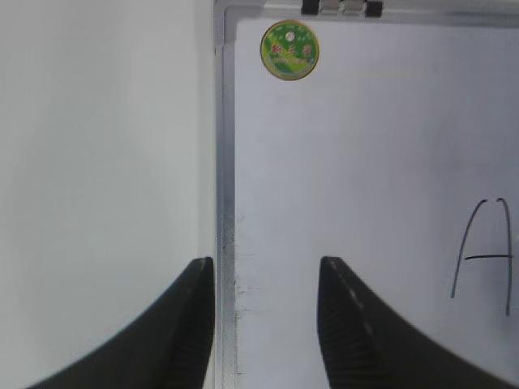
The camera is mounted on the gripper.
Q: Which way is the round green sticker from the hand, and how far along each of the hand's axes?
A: 22 mm to the right, 57 mm up and 287 mm forward, gripper frame.
